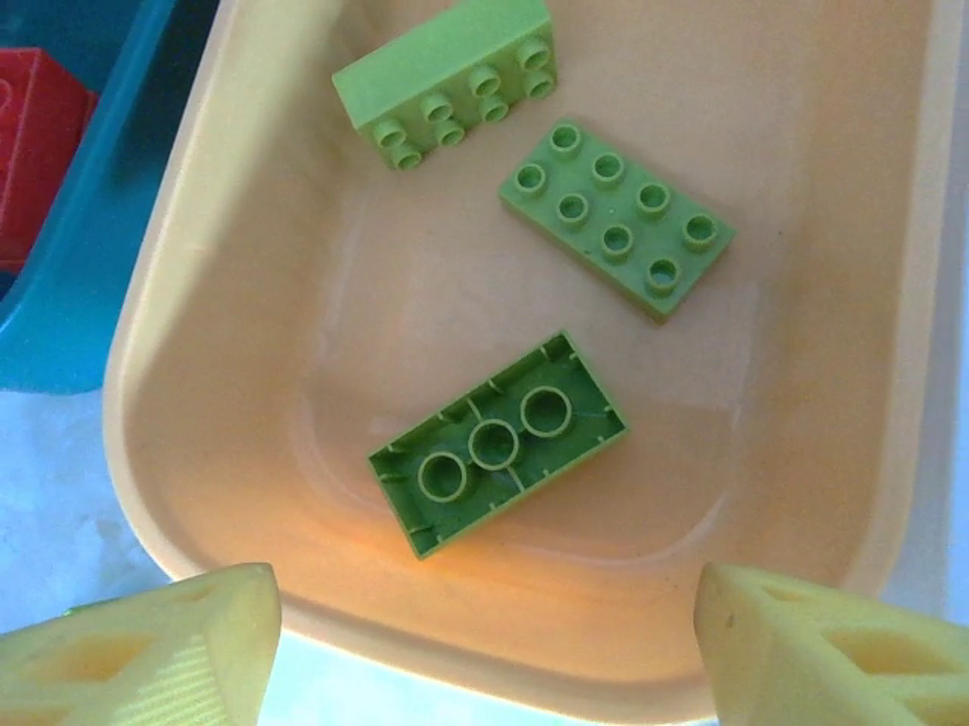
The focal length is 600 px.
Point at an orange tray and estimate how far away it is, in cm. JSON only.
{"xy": [197, 380], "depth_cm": 15.2}
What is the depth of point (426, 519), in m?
0.158
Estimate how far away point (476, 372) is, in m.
0.182
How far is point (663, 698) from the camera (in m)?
0.100
